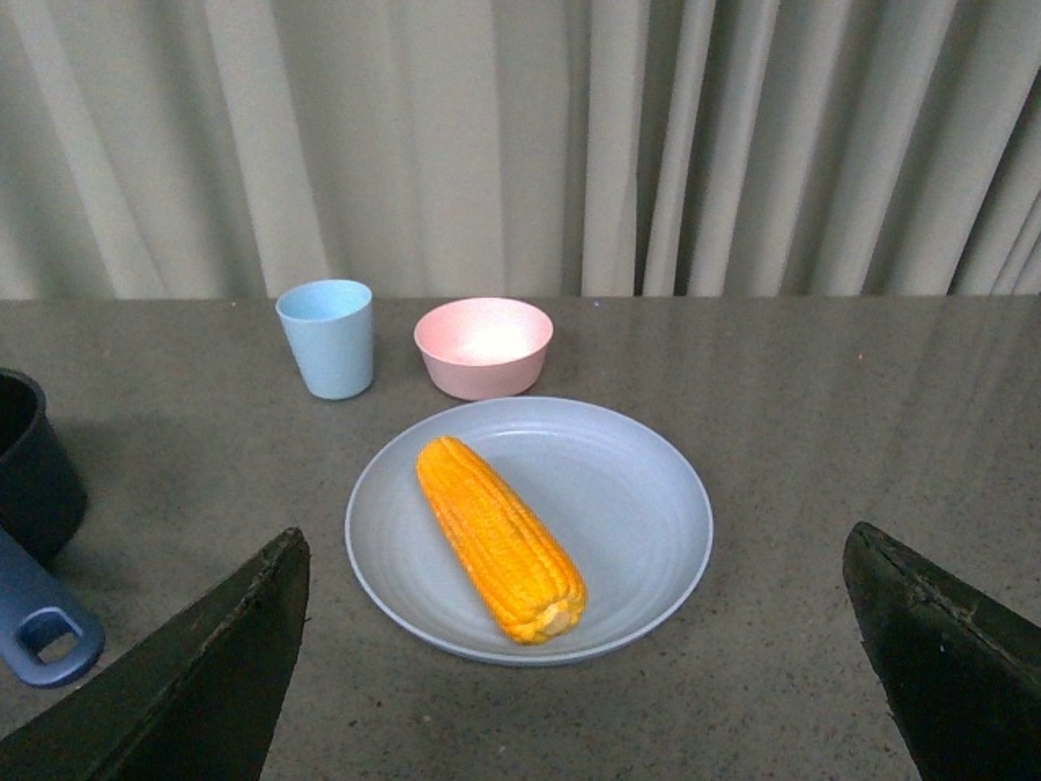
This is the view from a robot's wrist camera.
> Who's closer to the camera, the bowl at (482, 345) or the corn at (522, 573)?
The corn
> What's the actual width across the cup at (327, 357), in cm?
7 cm
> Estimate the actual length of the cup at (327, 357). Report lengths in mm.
105 mm
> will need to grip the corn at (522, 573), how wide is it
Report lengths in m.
0.05 m
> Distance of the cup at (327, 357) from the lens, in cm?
53 cm
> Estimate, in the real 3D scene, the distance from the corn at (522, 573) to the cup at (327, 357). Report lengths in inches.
11 in
